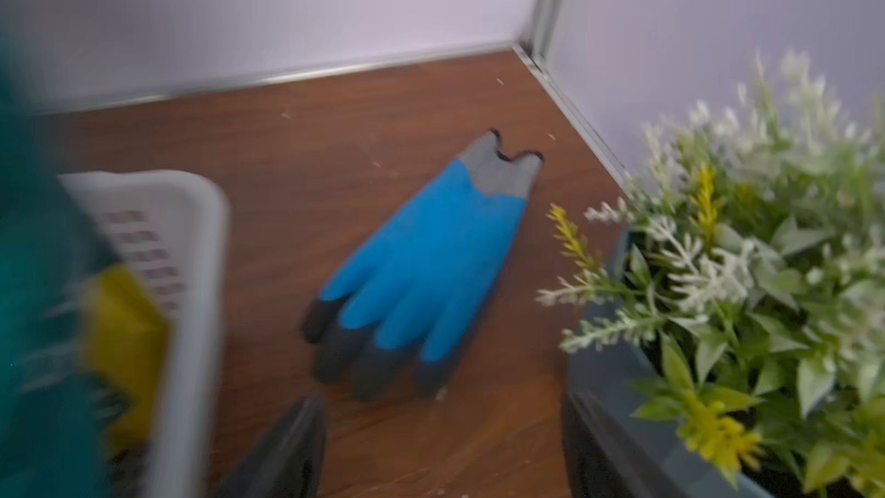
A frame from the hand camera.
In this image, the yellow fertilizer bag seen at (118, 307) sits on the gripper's left.
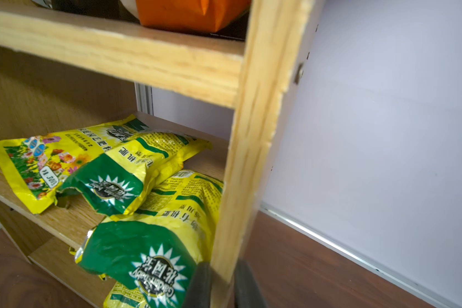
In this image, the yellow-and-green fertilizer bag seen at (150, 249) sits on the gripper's left.
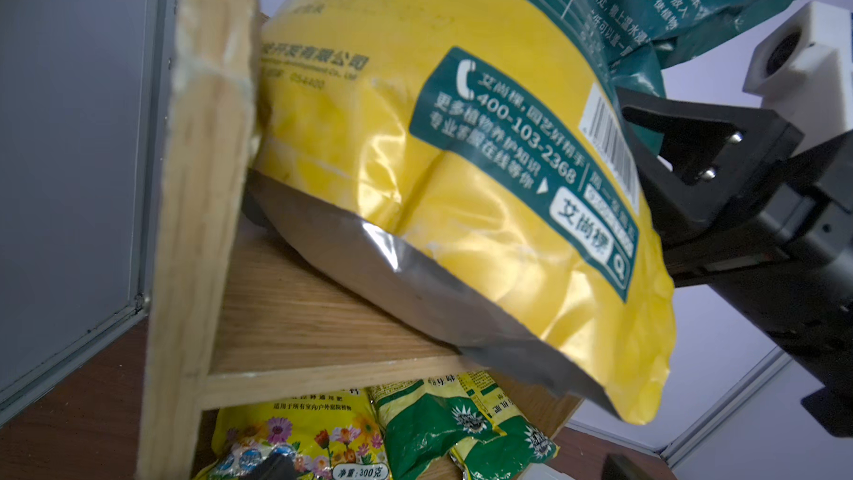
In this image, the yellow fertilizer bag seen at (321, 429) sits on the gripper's left.
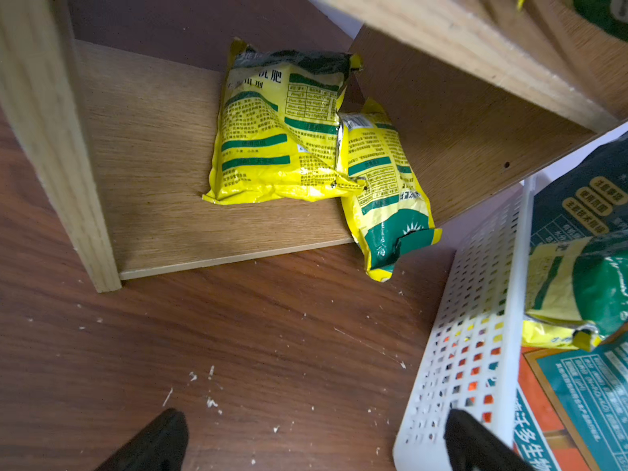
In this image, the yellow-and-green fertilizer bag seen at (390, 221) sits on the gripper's right.
